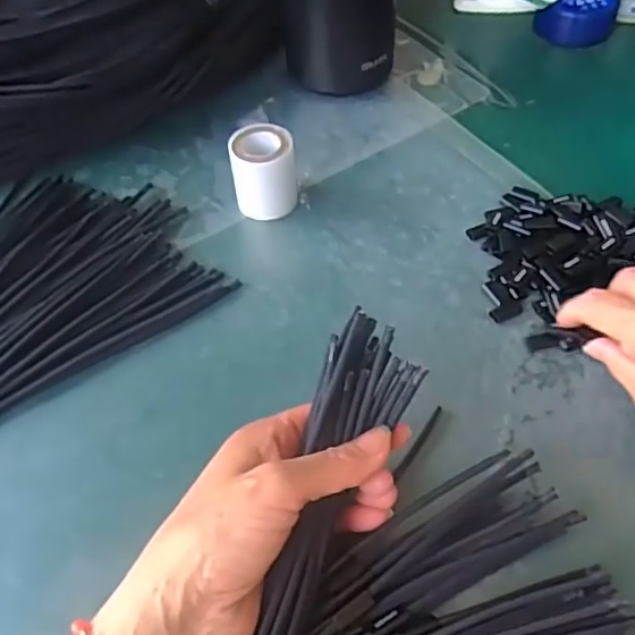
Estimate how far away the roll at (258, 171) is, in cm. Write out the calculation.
Endpoints: (262, 122), (262, 221)
Physical size ≈ 7.0 cm
Apparent size = 221 - 122 = 99 px
Focal length ≈ 670 px
Depth = focal length × physical size / apparent size = 670 × 7.0 / 99 = 47.4 cm
